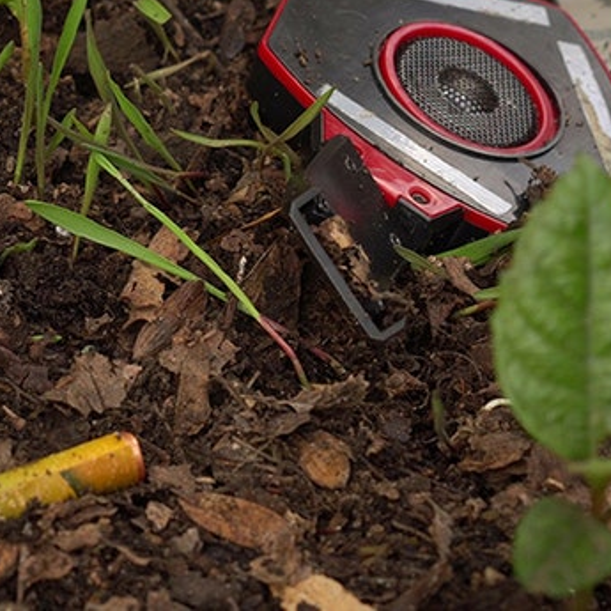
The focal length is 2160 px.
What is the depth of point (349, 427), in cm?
42.5
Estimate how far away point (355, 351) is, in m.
0.438
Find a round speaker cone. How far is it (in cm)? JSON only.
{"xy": [468, 89], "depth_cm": 48.8}
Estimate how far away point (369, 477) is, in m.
0.416
